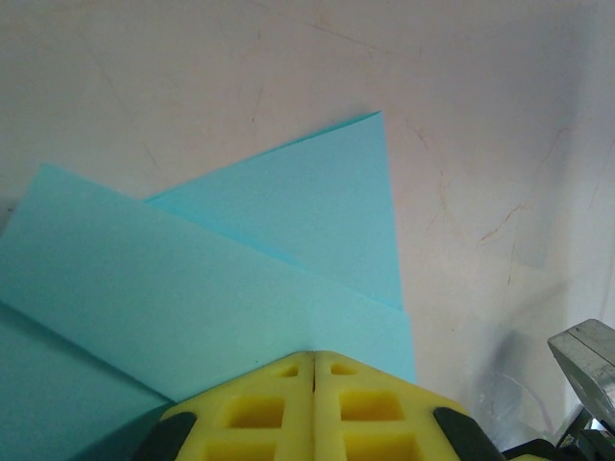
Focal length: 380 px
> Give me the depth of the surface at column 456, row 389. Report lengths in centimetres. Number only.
16.3
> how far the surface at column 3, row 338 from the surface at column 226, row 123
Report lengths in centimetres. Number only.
4.6
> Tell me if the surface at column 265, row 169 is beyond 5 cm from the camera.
yes
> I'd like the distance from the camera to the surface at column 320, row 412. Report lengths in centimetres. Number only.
6.3
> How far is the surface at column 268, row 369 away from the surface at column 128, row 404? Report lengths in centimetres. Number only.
2.7
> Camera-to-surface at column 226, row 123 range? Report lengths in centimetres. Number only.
6.7
